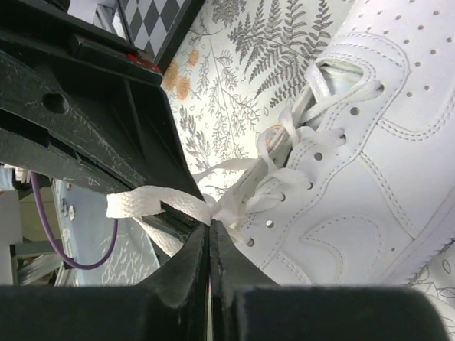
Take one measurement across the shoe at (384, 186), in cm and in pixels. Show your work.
Real size: about 10.3 cm
Edge pixels: (305, 88), (436, 252)
Size in the image = sqrt((436 - 305)^2 + (252 - 88)^2) = 210 px
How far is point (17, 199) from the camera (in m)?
2.460
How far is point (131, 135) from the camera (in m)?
0.158
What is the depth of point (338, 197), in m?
0.153
